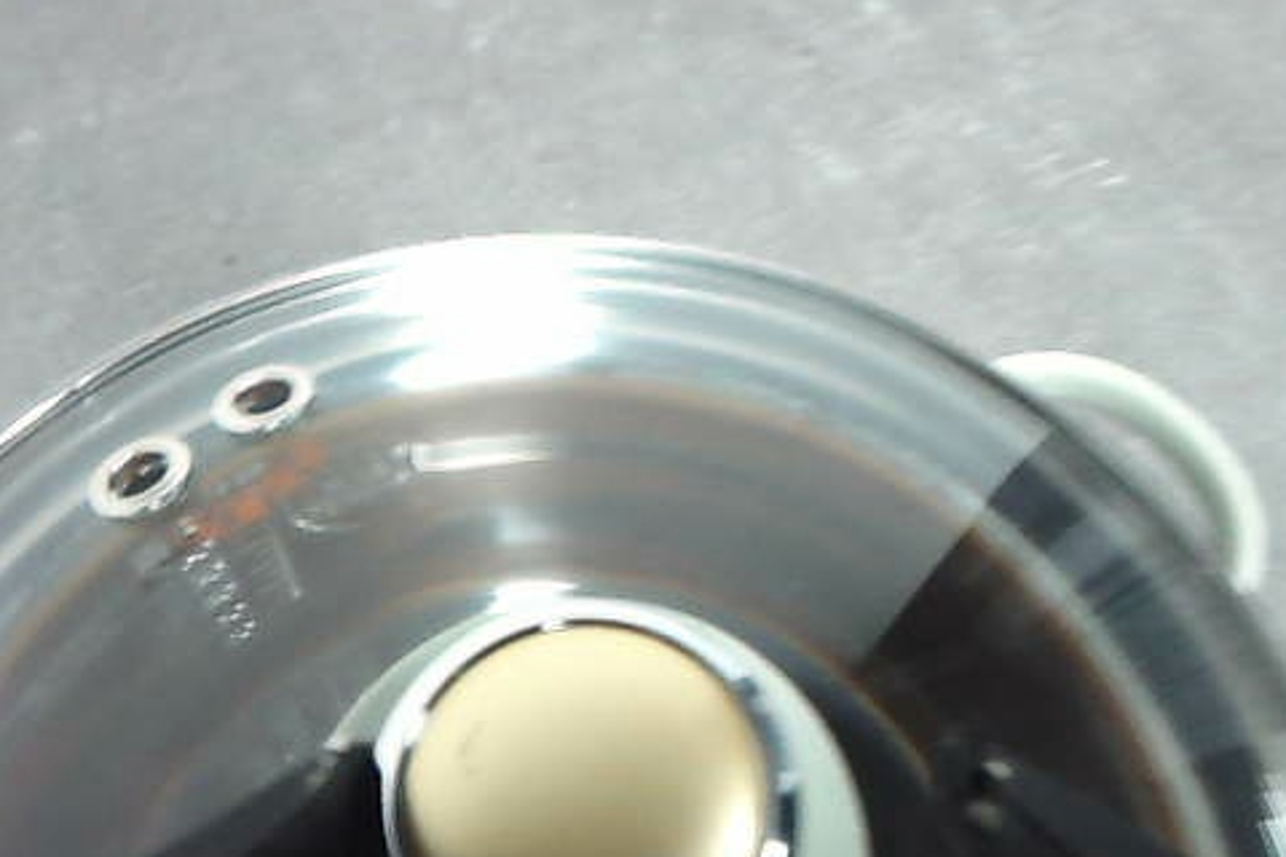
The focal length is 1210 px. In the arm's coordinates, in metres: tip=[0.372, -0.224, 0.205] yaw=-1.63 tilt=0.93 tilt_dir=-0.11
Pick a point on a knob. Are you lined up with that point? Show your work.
Knob: at (588, 810)
Where the gripper would land if lowered straight down: (657, 775)
Error right in the picture ≈ -0.007 m
Error up in the picture ≈ -0.005 m
Picture right, in the arm's axes = (cos(yaw), sin(yaw)) = (cos(-1.63), sin(-1.63)) = (-0.059, -0.998)
Picture up, in the arm's axes = (-sin(yaw), cos(yaw)) = (0.998, -0.059)
Move = error right * picture right + error up * picture up = -0.007 * (-0.059, -0.998) + (-0.005) * (0.998, -0.059) = (-0.005, 0.007) m
Target = tip + move = (0.372, -0.224) + (-0.005, 0.007) = (0.367, -0.217) m
Length of the move = sqrt((-0.005)^2 + 0.007^2) = 0.009 m
Lined up (within 0.02 m)? 0.009 < 0.02, so yes
